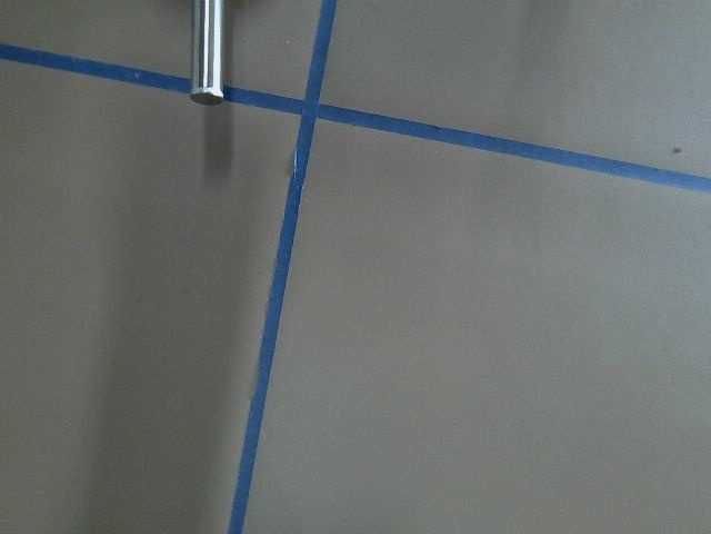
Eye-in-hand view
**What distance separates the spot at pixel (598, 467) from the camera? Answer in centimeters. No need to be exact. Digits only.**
37

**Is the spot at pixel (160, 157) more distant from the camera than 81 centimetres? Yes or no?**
no

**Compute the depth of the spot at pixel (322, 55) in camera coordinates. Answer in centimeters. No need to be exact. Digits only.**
35

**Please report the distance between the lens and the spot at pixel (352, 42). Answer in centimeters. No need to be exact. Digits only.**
35

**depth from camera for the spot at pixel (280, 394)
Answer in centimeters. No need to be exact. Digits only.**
36

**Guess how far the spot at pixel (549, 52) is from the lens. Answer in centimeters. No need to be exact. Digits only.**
36

